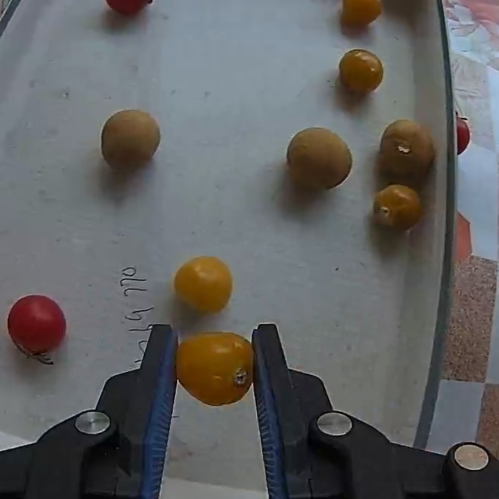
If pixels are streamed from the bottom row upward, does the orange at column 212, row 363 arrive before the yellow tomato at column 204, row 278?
yes
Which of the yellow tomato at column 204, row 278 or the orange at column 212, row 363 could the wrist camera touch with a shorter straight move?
the orange
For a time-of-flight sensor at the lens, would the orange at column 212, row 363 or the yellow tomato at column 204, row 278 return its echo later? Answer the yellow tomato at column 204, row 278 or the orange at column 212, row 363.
the yellow tomato
